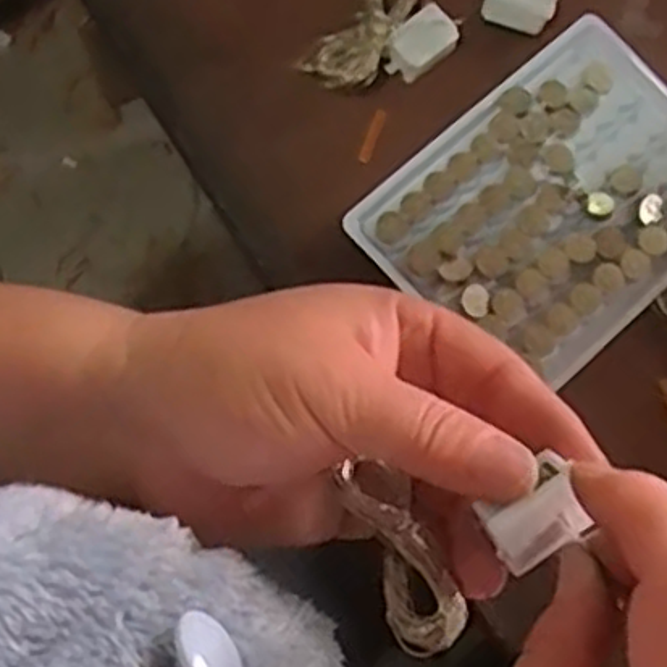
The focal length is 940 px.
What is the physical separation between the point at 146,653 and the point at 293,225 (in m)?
0.176

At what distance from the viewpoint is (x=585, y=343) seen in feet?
1.093

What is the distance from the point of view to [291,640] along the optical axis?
22.5 centimetres

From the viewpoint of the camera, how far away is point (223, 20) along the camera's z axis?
359mm

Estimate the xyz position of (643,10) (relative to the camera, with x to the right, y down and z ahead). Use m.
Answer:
(0.126, -0.131, 0.385)

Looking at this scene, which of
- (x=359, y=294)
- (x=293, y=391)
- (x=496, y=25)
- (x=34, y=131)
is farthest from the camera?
(x=34, y=131)

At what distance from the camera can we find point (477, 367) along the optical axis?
0.256 m

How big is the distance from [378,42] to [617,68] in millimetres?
93

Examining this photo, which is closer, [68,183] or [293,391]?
[293,391]

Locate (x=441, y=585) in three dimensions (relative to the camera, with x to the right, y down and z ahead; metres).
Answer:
(0.029, 0.067, 0.251)

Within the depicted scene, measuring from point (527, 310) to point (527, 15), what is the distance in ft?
0.393

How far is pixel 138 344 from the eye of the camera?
0.823 ft

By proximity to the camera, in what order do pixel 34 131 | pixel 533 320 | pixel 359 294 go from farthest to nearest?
pixel 34 131 > pixel 533 320 > pixel 359 294

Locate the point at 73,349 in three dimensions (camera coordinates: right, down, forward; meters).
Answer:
(-0.070, 0.004, 0.254)

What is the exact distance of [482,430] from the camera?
0.764ft

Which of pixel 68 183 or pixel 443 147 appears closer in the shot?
pixel 443 147

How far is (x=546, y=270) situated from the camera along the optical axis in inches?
13.17

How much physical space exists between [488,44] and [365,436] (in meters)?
0.205

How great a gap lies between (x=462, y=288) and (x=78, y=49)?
89.3 centimetres

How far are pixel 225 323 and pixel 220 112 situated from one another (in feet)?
0.420

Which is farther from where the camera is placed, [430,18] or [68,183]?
[68,183]

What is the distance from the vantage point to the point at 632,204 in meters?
0.345

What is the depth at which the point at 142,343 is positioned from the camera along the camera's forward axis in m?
0.251
